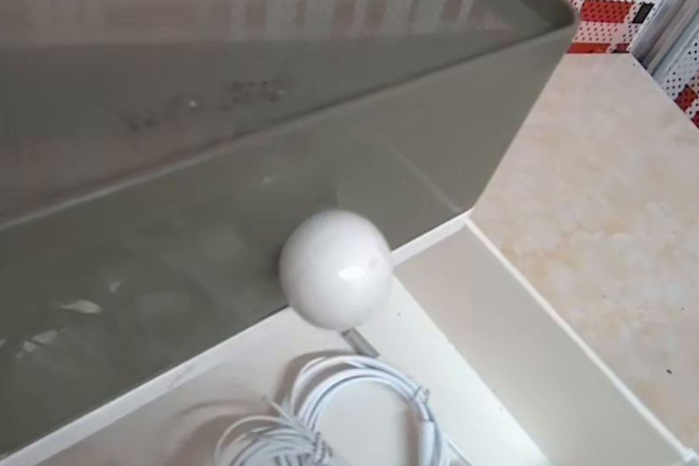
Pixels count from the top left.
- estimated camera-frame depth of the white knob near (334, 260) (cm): 13.9
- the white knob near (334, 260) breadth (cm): 2.7
